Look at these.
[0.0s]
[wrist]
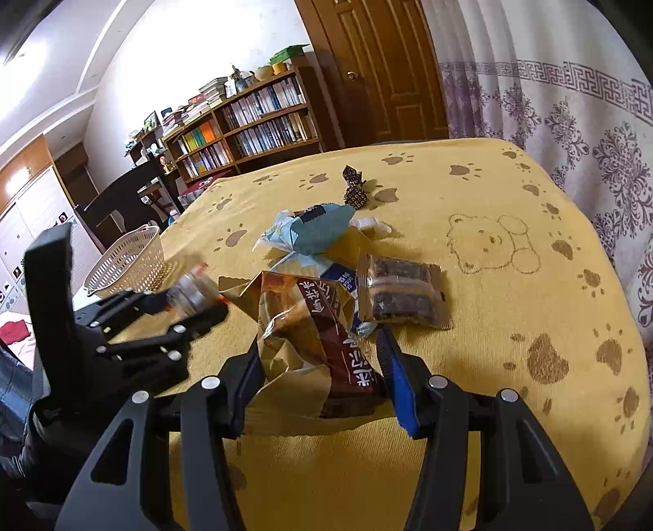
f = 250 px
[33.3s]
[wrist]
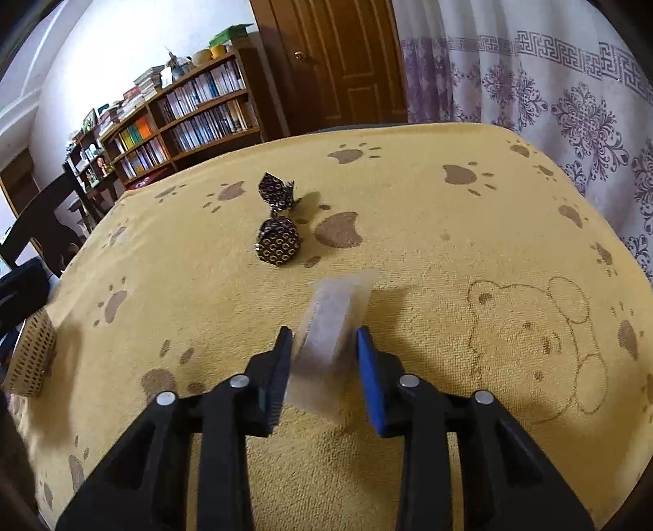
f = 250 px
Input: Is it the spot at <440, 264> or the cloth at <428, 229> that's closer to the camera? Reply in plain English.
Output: Of the spot at <440, 264> and the cloth at <428, 229>, the camera is closer to the spot at <440, 264>.
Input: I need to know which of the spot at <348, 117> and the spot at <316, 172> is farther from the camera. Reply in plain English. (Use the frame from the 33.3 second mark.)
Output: Depth comparison of the spot at <348, 117> and the spot at <316, 172>: the farther is the spot at <348, 117>.
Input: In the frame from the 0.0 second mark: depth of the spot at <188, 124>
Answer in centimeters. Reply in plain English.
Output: Along the camera's viewing axis, the spot at <188, 124> is 170.6 centimeters out.
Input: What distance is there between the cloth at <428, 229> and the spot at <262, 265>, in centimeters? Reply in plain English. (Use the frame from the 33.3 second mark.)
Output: A string stretched from the cloth at <428, 229> to the spot at <262, 265> would measure 12.7 centimeters.
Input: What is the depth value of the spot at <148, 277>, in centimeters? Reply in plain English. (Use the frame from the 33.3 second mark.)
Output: The distance from the camera to the spot at <148, 277> is 21.2 centimeters.
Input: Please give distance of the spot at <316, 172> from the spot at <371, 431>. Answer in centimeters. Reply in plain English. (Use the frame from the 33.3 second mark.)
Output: A string stretched from the spot at <316, 172> to the spot at <371, 431> would measure 24.9 centimeters.
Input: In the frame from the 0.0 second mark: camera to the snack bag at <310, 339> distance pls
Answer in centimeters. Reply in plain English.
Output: The distance between the lens and the snack bag at <310, 339> is 10.0 centimeters.
